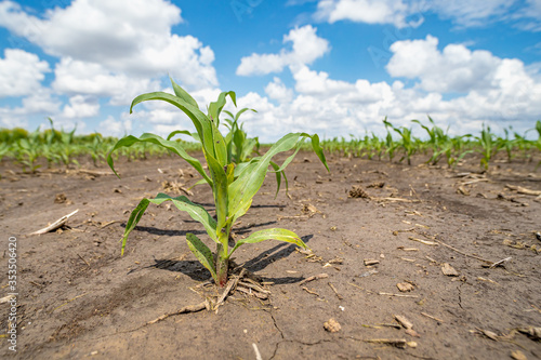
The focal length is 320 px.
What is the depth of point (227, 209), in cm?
40.8
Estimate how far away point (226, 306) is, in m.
0.380
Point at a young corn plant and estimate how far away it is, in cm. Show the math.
Pixel: (218, 177)
Edge pixels: (172, 80), (246, 242)
Apparent span = √((246 − 172)² + (242 − 80)²) = 178 px
Real span ≈ 22.6 cm
Depth = focal length × real span ÷ apparent span = 320 × 22.6 ÷ 178 = 40.6 cm
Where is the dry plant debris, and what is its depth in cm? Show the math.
Pixel: (55, 224)
Edge pixels: (30, 234), (78, 211)
Apparent span = √((78 − 30)² + (234 − 211)²) = 53 px
Real span ≈ 10.0 cm
Depth = focal length × real span ÷ apparent span = 320 × 10.0 ÷ 53 = 60.4 cm
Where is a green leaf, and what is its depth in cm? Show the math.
Pixel: (162, 144)
Edge pixels: (117, 142), (211, 180)
Apparent span = √((211 − 117)² + (180 − 142)²) = 101 px
Real span ≈ 12.8 cm
Depth = focal length × real span ÷ apparent span = 320 × 12.8 ÷ 101 = 40.6 cm
